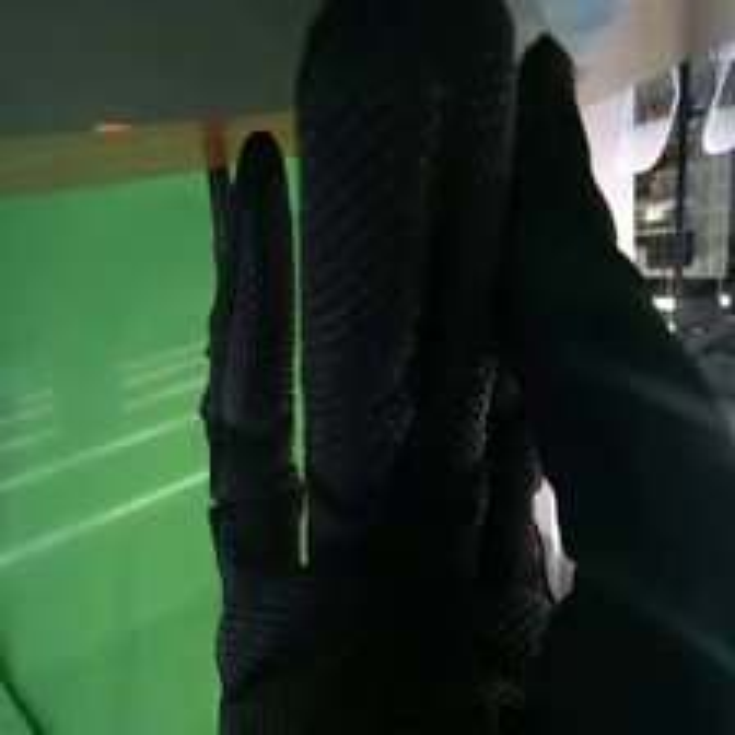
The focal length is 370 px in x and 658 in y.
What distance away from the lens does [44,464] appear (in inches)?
39.92

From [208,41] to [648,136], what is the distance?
289.4 centimetres

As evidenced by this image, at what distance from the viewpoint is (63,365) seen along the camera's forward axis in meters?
1.013

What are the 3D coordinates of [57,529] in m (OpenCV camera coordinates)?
(-0.890, 0.263, 1.042)

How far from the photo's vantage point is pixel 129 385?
42.68 inches

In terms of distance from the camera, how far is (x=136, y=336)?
42.40 inches

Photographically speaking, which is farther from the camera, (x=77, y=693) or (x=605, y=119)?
(x=605, y=119)

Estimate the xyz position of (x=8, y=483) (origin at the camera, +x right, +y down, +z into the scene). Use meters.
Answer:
(-0.970, 0.178, 0.985)

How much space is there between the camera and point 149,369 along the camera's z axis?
110.1 cm

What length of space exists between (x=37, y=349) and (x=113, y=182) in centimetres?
93.6

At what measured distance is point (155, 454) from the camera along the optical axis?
3.718 ft

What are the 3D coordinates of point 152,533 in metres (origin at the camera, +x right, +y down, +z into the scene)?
(-0.686, 0.296, 1.155)

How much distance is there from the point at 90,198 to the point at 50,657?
748mm

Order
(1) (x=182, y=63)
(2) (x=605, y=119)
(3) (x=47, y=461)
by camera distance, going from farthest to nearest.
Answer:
(2) (x=605, y=119) → (3) (x=47, y=461) → (1) (x=182, y=63)

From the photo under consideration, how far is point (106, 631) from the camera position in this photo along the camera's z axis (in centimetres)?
111.6

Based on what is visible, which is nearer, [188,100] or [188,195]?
[188,100]

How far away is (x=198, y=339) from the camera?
1.151 m

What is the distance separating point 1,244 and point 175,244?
15.46 inches

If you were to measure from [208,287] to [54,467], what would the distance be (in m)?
0.497

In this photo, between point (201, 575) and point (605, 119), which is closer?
point (201, 575)

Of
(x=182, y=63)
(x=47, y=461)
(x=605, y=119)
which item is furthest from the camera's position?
(x=605, y=119)

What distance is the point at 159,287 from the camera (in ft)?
3.580

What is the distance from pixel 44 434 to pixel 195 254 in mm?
482
